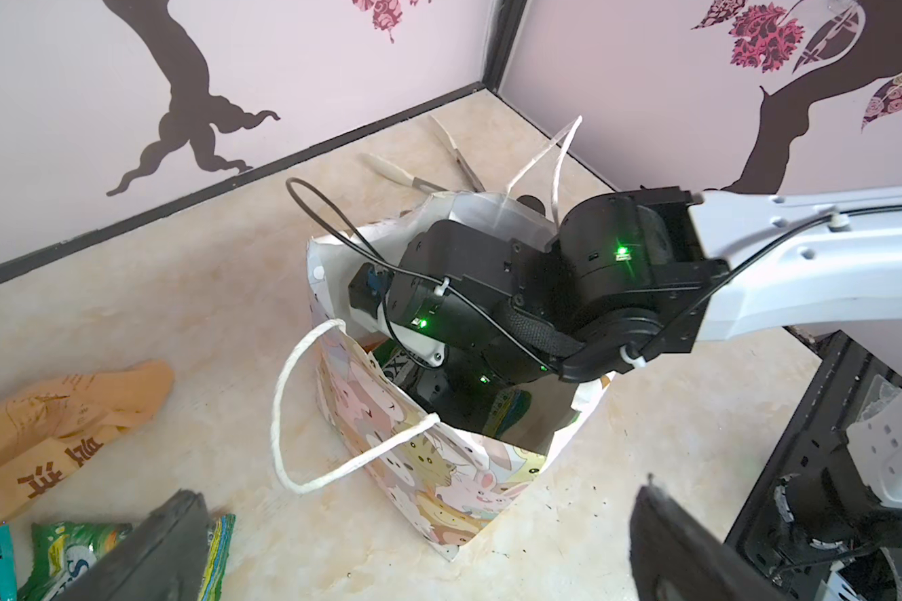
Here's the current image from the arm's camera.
what depth is the green packet seen at [69, 547] at
Give it in centimetres. Round it.
approx. 38 cm
What lateral and vertical jog brings the TCP onto the line toward the green packet seen at [69, 547] (centimetres)? Round it.
left: 29 cm and down: 29 cm
